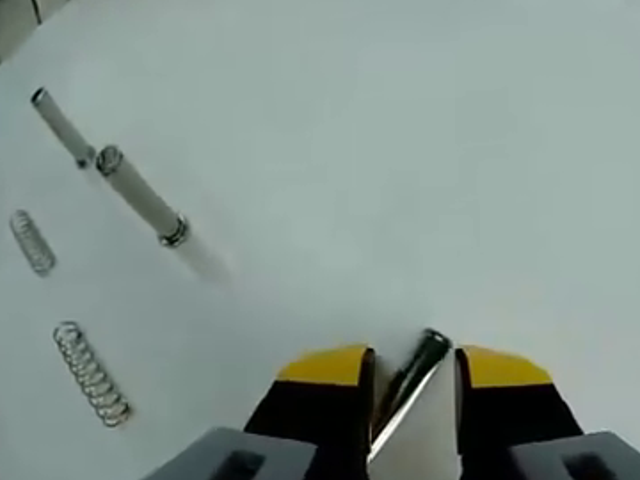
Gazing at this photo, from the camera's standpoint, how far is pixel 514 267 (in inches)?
5.35

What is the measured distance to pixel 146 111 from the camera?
215mm

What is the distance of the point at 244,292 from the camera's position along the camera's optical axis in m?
0.15

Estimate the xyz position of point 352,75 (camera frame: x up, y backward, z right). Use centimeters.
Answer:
(9.2, -19.7, 1.6)

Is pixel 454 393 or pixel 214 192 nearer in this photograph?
pixel 454 393

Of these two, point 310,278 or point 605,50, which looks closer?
point 310,278

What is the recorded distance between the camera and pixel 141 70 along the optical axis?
0.784ft

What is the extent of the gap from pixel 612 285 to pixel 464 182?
0.08 meters

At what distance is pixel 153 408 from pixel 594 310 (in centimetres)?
18.4

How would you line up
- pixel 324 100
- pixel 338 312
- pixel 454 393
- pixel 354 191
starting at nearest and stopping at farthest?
pixel 454 393 < pixel 338 312 < pixel 354 191 < pixel 324 100

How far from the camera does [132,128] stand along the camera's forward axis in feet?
0.69

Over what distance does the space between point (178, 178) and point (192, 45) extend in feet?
0.41

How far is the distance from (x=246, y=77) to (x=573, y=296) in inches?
8.26

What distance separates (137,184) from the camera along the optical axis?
13.4 cm

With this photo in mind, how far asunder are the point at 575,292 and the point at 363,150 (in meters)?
0.12

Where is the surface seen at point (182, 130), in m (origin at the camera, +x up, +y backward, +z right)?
(0.059, -0.200, -0.081)

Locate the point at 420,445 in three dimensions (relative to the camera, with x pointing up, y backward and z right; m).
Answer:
(-0.073, -0.115, 0.031)

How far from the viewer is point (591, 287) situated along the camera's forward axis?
12.5 cm

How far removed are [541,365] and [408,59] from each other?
0.583 ft

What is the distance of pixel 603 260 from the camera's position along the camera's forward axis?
128mm

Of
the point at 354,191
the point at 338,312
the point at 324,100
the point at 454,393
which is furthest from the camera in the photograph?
the point at 324,100

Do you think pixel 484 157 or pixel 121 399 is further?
pixel 484 157

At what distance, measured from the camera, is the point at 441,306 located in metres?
0.14
